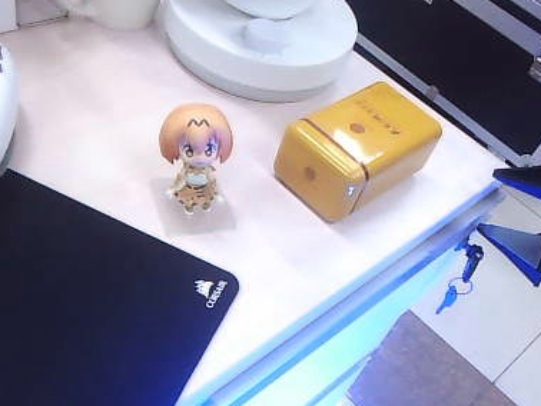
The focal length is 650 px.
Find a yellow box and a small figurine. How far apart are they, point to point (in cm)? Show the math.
Yellow box: at (344, 155), depth ≈ 54.2 cm
Small figurine: at (196, 137), depth ≈ 47.4 cm
Offset in the image plane ≈ 11.8 cm
Depth offset = 54.2 - 47.4 = 6.8 cm
Straight-line distance = √(offset in the image plane² + depth offset²) = √(11.8² + 6.8²) = 13.6 cm
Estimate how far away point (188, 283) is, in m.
0.50
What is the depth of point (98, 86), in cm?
62.4
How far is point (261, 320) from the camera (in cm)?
49.4
